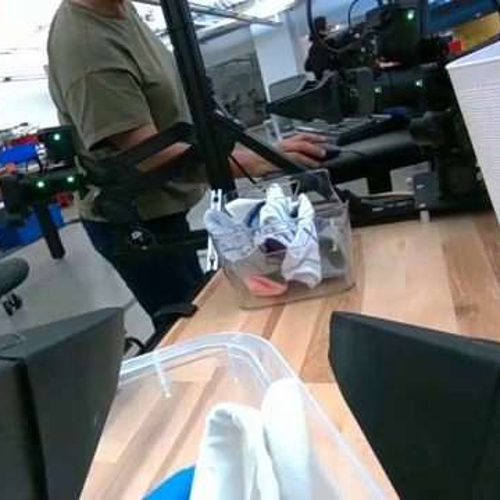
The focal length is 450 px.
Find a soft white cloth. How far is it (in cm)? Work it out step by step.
Position in the image: (253, 464)
Endpoints: (203, 439), (307, 439)
Apparent size = 307 - 203 = 104 px
True size: about 3.2 cm
Depth = focal length * true size / apparent size = 450 * 3.2 / 104 = 13.8 cm
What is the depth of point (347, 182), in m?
1.040
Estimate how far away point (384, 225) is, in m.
0.708
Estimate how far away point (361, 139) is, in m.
1.096
